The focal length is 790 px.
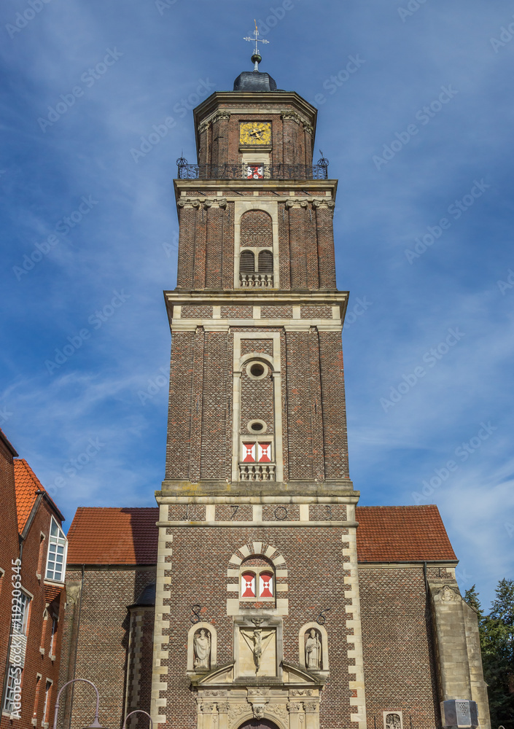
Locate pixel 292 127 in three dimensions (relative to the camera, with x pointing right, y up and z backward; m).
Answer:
(1.48, 9.86, -32.84)

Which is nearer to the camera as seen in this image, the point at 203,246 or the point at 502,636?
the point at 203,246

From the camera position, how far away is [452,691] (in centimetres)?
2677

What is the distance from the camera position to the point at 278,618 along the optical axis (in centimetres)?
2336

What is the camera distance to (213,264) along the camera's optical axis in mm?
29344

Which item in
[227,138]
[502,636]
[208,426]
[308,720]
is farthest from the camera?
[502,636]

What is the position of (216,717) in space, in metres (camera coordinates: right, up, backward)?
(-1.12, -9.91, -22.17)

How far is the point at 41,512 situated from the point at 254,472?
7.53 metres

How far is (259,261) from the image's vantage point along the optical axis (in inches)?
1170

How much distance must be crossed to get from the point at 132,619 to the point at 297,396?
1050 cm

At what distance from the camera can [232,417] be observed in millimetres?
26641

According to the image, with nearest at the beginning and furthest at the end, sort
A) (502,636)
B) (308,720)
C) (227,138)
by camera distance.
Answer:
(308,720), (227,138), (502,636)

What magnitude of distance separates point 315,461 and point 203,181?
39.5ft

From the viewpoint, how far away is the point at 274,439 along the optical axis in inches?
1036

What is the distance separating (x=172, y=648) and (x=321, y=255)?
14.8m

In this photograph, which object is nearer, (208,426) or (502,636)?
(208,426)

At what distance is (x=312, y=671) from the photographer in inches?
893

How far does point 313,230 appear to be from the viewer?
3033 cm

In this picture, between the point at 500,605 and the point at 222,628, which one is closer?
the point at 222,628

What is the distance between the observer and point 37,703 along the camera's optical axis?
26.0 metres

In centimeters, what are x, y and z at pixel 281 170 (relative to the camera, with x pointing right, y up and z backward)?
(99, 777, -3161)

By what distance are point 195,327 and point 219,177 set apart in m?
7.04

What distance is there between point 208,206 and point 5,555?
1499 centimetres
